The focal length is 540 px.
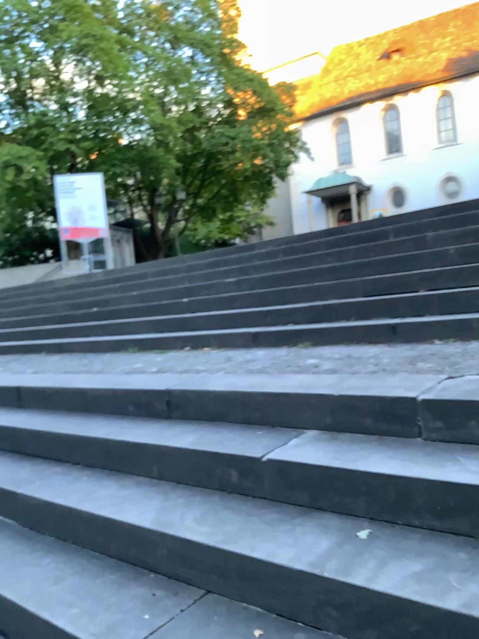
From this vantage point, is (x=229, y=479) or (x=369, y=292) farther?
(x=369, y=292)

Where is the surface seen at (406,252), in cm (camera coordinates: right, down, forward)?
(140, -50, 446)

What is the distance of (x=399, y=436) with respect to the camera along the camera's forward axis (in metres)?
1.80

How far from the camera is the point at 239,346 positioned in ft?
13.6

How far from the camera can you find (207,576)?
1.54 m

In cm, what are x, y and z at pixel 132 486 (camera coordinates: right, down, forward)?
(-41, 68, 208)

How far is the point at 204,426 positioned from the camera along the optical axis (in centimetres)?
229

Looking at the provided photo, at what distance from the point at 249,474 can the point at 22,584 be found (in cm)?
80

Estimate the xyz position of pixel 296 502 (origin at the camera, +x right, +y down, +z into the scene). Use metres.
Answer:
(0.19, 0.60, 1.71)

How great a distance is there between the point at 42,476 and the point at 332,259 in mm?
3317

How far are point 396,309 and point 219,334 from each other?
1.53 metres

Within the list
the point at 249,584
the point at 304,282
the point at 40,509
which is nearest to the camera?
the point at 249,584

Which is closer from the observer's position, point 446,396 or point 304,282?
point 446,396

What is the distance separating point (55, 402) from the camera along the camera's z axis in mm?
3135

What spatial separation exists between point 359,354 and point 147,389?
44.3 inches

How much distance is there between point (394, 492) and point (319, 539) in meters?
0.25

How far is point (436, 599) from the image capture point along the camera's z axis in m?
1.13

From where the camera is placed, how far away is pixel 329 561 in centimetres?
135

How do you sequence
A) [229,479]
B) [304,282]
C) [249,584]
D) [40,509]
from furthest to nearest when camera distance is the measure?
[304,282] → [40,509] → [229,479] → [249,584]

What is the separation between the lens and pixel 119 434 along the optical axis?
2.36 m

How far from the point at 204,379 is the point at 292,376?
1.48 ft

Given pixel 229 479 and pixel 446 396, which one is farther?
pixel 229 479

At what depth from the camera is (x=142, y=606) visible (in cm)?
150
